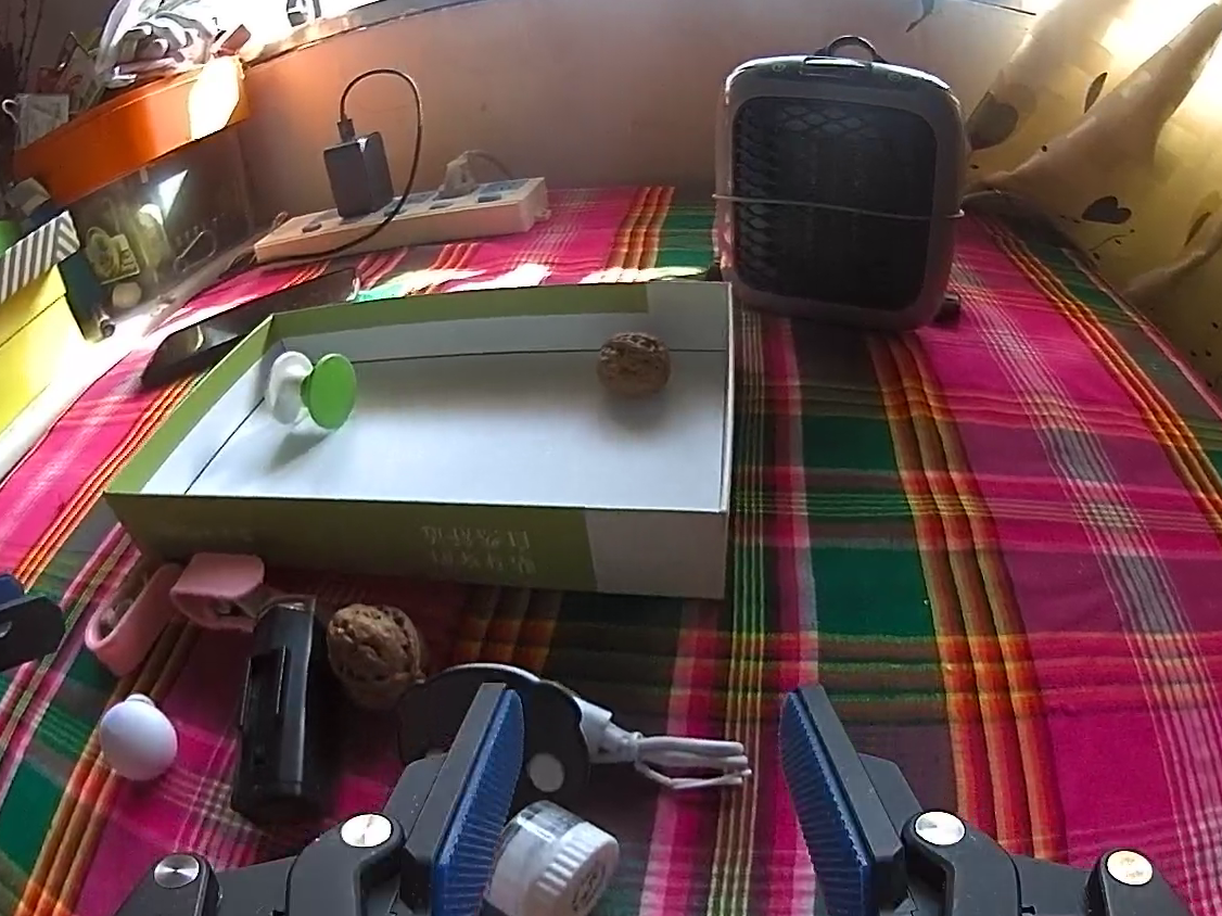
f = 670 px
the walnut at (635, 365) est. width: 0.029 m
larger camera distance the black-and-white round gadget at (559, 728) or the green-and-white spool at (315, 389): the green-and-white spool
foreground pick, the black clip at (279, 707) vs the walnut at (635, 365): the black clip
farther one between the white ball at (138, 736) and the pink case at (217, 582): the pink case
